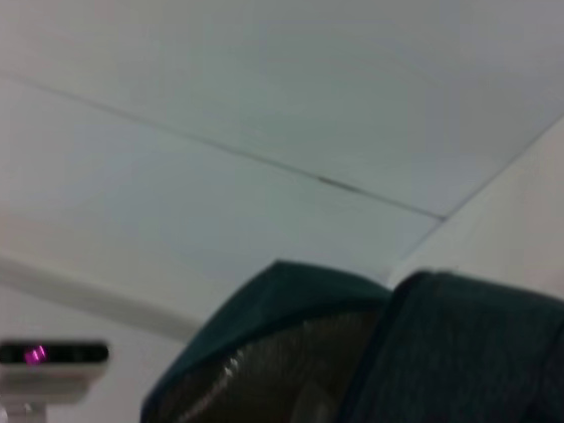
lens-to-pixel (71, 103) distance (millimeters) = 604
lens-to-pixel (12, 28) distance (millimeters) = 520
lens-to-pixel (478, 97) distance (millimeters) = 474
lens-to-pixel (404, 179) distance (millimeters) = 588
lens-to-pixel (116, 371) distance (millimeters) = 1195
